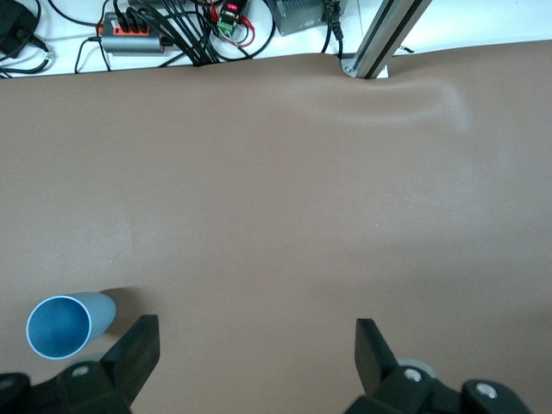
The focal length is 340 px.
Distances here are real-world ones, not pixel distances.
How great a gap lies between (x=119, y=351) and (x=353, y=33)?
63.2 centimetres

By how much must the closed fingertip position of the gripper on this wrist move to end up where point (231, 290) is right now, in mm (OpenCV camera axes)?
(-65, 64, 368)

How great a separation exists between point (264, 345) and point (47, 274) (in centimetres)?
35.9

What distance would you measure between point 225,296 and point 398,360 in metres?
0.298

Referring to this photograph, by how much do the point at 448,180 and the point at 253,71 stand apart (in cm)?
38.5

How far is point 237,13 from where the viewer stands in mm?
560

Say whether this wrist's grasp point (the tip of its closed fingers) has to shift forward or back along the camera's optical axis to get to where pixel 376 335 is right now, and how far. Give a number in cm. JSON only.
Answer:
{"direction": "back", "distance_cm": 3.2}

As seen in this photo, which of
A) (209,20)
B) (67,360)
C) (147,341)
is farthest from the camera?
(209,20)

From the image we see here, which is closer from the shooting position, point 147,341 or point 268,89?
point 147,341

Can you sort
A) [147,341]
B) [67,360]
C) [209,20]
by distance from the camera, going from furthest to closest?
[209,20] → [67,360] → [147,341]

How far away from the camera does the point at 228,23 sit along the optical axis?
0.562 meters

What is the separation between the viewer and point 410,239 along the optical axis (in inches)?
21.92

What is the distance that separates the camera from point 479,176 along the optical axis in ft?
1.886

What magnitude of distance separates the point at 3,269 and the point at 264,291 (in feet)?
1.339

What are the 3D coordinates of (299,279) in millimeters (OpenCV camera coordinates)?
(34, 110, 540)

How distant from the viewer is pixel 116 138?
547 millimetres

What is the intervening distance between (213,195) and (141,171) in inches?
4.91

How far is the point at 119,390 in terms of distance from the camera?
11.6cm

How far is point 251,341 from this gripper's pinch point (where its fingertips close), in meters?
0.391

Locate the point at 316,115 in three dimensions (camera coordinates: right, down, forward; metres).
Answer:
(0.064, -0.163, 0.569)

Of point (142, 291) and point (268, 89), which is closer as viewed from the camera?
point (142, 291)

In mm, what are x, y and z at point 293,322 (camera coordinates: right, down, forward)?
(24, 178, 533)

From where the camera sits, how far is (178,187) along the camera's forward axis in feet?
1.787

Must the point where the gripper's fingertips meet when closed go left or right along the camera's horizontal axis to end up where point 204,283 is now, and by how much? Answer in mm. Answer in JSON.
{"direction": "left", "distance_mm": 107}

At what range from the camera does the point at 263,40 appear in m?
0.585

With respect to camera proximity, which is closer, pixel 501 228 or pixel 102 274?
pixel 102 274

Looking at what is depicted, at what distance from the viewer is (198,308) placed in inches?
20.75
